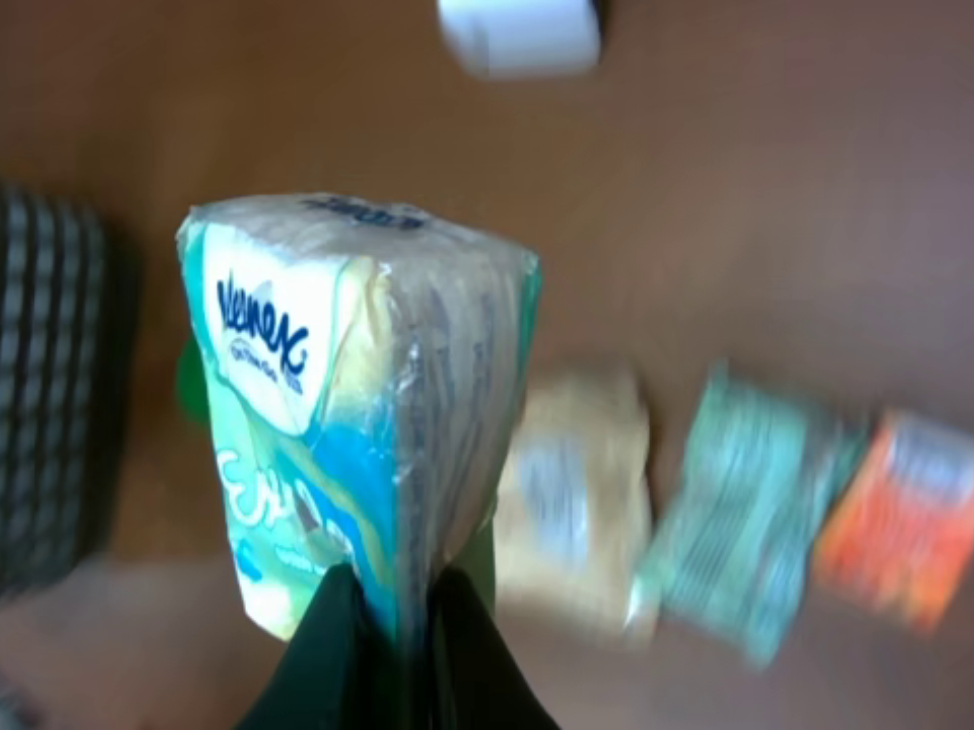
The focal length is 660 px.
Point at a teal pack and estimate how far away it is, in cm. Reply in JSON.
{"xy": [364, 303], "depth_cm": 7.4}
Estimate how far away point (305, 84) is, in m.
0.51
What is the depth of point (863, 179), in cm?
31.9
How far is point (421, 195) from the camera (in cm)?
45.3
